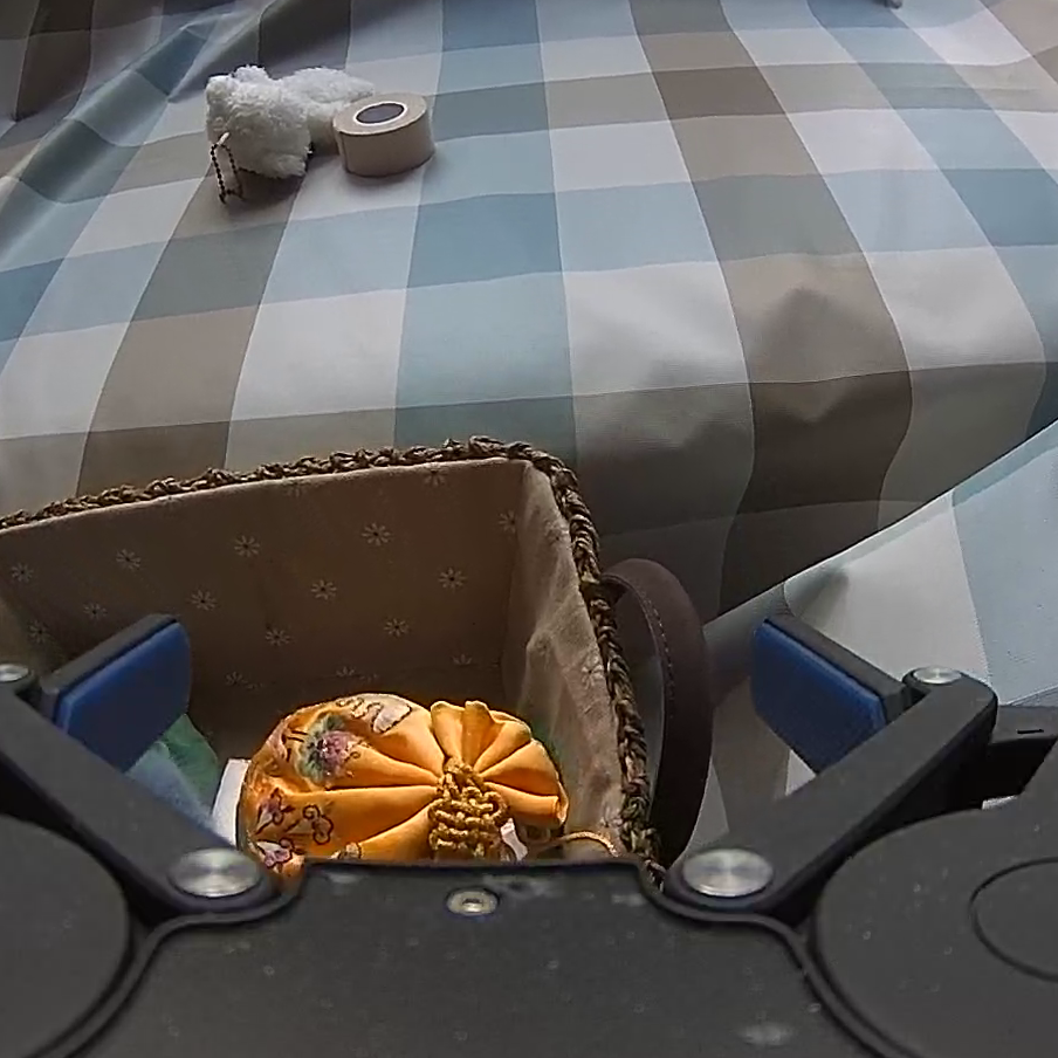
If both were the same real size, which would look smaller in the photo: the pouch or the beige tape roll? -> the beige tape roll
Sorting the pouch and the white plush keychain by pixel row counted from the top, largest first, which ends up first in the list: the white plush keychain or the pouch? -> the pouch
Would cropping away the right half of the photo leave the part of the basket near column 268, row 476 in it? -> yes
When rendering a z-buffer whose values increase with distance from the camera, which has the smaller value, the white plush keychain or the pouch? -> the pouch
